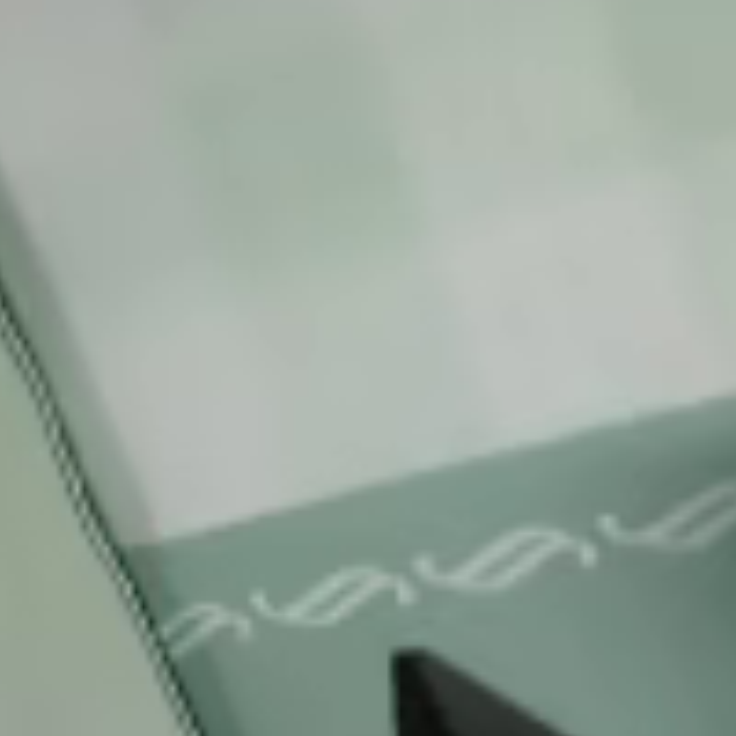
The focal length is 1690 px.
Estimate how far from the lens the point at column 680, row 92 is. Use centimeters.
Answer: 27.7
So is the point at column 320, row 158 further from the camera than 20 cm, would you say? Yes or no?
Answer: Yes
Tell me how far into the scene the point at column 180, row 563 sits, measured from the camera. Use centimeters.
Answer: 33.8
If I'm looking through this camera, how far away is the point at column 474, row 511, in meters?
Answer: 0.309
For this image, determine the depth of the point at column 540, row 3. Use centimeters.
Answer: 28.3
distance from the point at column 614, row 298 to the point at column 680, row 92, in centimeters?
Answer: 3.6
